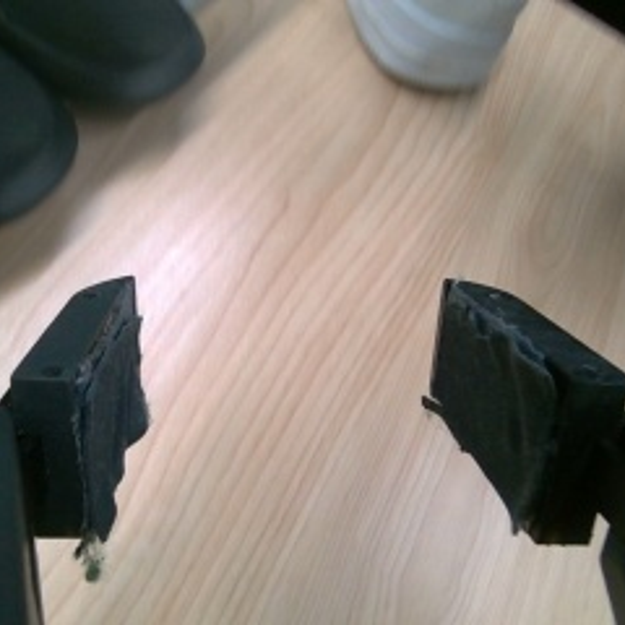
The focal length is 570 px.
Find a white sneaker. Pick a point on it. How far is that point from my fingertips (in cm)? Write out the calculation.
Where the fingertips would meet: pixel (282, 322), depth ≈ 11.2 cm
White sneaker: pixel (433, 40), depth ≈ 31.1 cm
Forward = object depth - fingertip depth = 31.1 - 11.2 = 19.9 cm
Right of the fingertips ≈ 10.2 cm
Down from the fingertips ≈ -15.3 cm
Total distance = sqrt(forward^2 + right^2 + down^2) = sqrt(19.9^2 + 10.2^2 + (-15.3)^2) = 27.1 cm
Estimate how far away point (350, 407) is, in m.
0.234
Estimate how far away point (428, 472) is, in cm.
23.0
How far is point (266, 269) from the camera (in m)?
0.255
